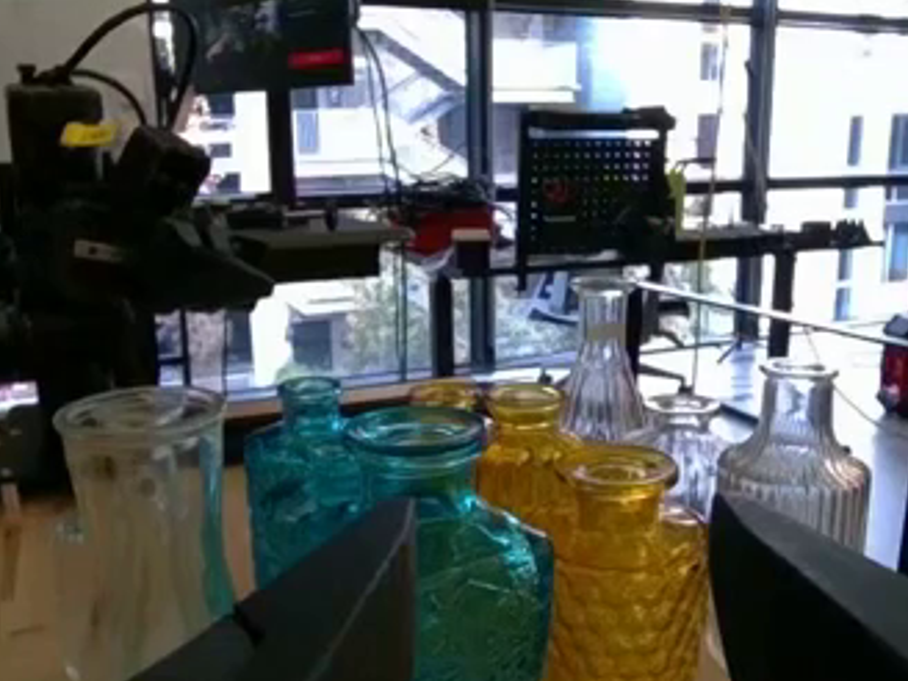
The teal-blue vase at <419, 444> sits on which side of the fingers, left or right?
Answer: Left
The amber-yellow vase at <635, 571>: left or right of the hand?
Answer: Right
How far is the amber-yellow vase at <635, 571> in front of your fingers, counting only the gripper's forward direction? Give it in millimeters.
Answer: Roughly 164 mm
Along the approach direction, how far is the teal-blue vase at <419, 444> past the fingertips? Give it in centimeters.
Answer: Roughly 15.1 cm
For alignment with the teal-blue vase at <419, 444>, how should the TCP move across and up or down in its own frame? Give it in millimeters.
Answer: Left by 30 mm, down by 58 mm
